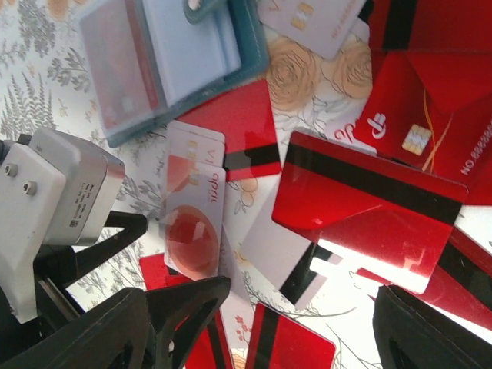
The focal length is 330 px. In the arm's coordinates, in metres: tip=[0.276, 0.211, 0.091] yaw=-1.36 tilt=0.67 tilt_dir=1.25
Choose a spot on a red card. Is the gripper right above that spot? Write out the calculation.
Red card: at (236, 114)
Spot straight below the gripper: (361, 238)
Offset right in the image ≈ -0.076 m
Offset up in the image ≈ 0.064 m
Image right, in the arm's axes = (cos(yaw), sin(yaw)) = (cos(-1.36), sin(-1.36)) = (0.209, -0.978)
Image up, in the arm's axes = (-sin(yaw), cos(yaw)) = (0.978, 0.209)
Move = offset right · image right + offset up · image up = -0.076 · (0.209, -0.978) + 0.064 · (0.978, 0.209) = (0.047, 0.088) m
New position = tip + move = (0.276, 0.211) + (0.047, 0.088) = (0.323, 0.299) m
Length of the move = √(0.047² + 0.088²) = 0.100 m
Lined up (within 0.02 m)? 0.100 ≥ 0.02, so no
